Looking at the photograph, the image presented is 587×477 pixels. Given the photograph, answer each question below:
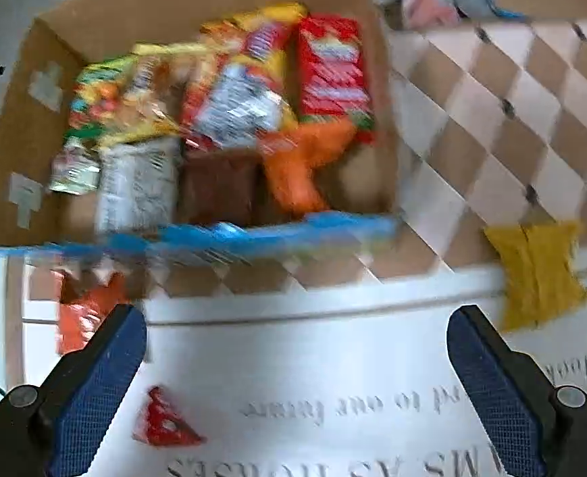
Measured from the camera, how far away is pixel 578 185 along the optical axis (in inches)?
11.99

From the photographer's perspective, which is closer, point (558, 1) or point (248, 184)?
point (248, 184)

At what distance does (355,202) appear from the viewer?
0.330 m

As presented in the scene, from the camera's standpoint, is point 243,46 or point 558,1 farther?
point 558,1

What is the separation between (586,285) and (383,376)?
18.8cm

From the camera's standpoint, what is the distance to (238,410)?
1.057 ft

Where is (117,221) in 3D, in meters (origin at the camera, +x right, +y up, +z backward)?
(-0.153, 0.012, -0.342)

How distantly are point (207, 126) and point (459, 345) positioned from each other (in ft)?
0.946

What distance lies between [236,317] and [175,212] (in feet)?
0.339

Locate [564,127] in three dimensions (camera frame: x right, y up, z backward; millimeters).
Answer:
(249, 96, -316)

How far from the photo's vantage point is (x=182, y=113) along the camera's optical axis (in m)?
0.343

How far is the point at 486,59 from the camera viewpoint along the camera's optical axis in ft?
1.121

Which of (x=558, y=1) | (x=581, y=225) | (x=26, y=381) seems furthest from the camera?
(x=558, y=1)

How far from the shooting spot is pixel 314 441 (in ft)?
1.006

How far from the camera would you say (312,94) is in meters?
0.331

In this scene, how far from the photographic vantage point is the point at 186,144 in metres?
0.347

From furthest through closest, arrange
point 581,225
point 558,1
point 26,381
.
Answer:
point 558,1
point 26,381
point 581,225

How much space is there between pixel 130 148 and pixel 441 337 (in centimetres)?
31.6

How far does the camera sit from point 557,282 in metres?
0.275

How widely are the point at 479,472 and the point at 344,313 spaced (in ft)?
0.587

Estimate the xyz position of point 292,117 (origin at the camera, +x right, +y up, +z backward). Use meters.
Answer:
(-0.001, 0.095, -0.320)

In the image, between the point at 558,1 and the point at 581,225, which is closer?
the point at 581,225

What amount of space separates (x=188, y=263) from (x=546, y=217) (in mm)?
304
